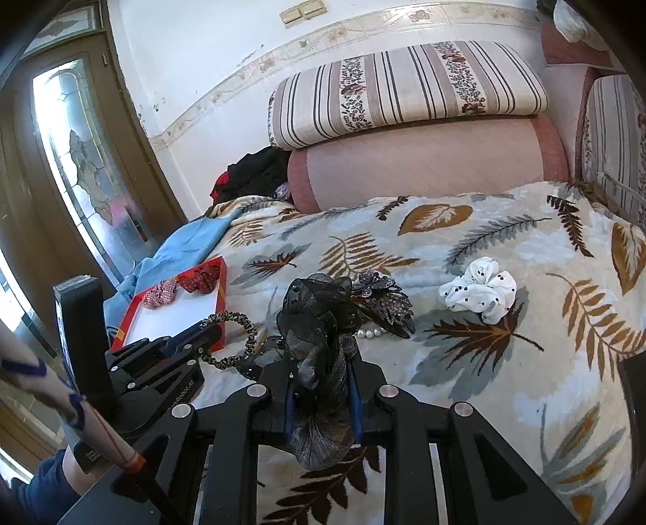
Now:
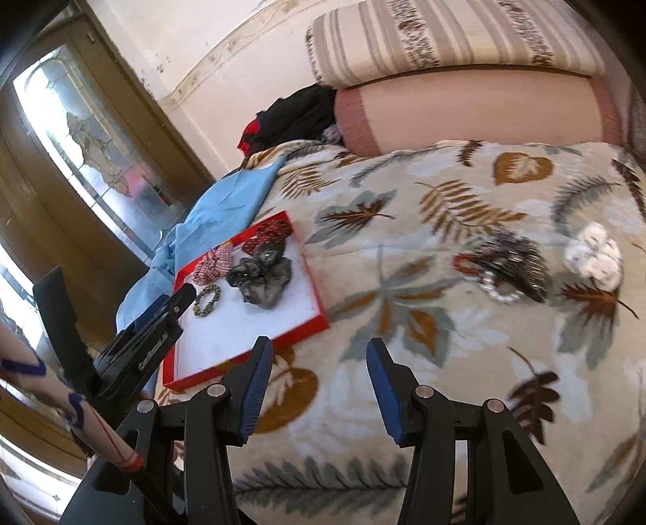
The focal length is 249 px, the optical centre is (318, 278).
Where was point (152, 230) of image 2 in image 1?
[127, 260]
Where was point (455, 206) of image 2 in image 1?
[352, 256]
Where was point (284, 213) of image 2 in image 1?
[220, 258]
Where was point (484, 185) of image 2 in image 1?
[387, 236]
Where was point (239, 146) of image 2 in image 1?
[211, 194]
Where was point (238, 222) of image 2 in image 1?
[190, 262]
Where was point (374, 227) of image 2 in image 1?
[279, 274]
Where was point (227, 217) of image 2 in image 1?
[184, 257]
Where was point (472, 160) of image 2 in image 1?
[389, 214]
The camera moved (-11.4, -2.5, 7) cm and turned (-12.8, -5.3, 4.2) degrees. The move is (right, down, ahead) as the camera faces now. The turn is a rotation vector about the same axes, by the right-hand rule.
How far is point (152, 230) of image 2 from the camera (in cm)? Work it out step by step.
In image 1: (127, 260)
Lens distortion: too large to triangulate
Depth by eye ≈ 97.1 cm
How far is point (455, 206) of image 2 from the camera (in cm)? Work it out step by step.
In image 1: (352, 256)
Lens distortion: too large to triangulate
Depth by eye ≈ 31.5 cm
